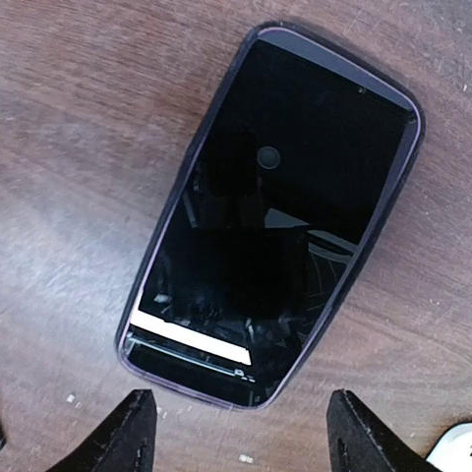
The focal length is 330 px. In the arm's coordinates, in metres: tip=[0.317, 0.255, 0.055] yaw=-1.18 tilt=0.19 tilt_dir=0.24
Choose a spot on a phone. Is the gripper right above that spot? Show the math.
Phone: at (300, 157)
Going straight down, the gripper lands at: (237, 348)
Error right in the image ≈ 0.023 m
Error up in the image ≈ 0.075 m
Image right, in the arm's axes = (cos(yaw), sin(yaw)) = (cos(-1.18), sin(-1.18)) = (0.381, -0.925)
Image up, in the arm's axes = (-sin(yaw), cos(yaw)) = (0.925, 0.381)
Move = error right · image right + error up · image up = 0.023 · (0.381, -0.925) + 0.075 · (0.925, 0.381) = (0.078, 0.007) m
Goal = tip + move = (0.317, 0.255) + (0.078, 0.007) = (0.395, 0.262) m
Distance to move = √(0.078² + 0.007²) = 0.078 m
Lined up (within 0.02 m)? 0.078 ≥ 0.02, so no
